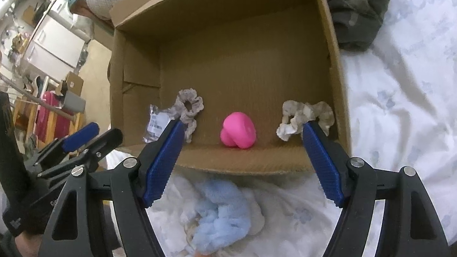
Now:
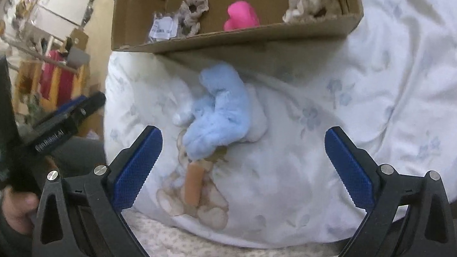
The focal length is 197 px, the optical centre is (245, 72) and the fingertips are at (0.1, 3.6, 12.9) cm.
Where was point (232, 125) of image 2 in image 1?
[235, 231]
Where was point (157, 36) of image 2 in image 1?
[155, 131]
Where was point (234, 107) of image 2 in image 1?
[235, 216]
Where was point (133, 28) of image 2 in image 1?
[131, 124]
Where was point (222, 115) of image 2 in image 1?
[226, 222]
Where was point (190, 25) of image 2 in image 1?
[187, 123]
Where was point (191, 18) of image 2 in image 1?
[187, 116]
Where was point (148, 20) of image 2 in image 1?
[145, 112]
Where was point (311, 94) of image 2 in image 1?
[303, 194]
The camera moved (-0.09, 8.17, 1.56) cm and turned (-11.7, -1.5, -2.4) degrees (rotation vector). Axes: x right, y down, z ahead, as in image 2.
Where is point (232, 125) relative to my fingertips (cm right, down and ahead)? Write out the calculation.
Match in image 1: (235, 231)
Lens distortion: too large to triangulate
Estimated depth ≈ 17.1 cm
Right of the camera ≈ -1.1 cm
Down from the camera ≈ 4.8 cm
From the fingertips = (right, down, depth) − fingertips = (-1.1, 4.8, 17.1) − (0.1, 3.6, 12.9) = (-1.2, 1.2, 4.2) cm
Between the fingers? no
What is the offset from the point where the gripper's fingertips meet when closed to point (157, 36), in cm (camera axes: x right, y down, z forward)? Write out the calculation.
Match in image 1: (155, 131)
Lens distortion: too large to triangulate
Estimated depth ≈ 26.7 cm
Right of the camera ≈ -12.9 cm
Down from the camera ≈ -5.3 cm
From the fingertips = (right, down, depth) − fingertips = (-12.9, -5.3, 26.7) − (0.1, 3.6, 12.9) = (-13.0, -8.9, 13.8) cm
Between the fingers? no
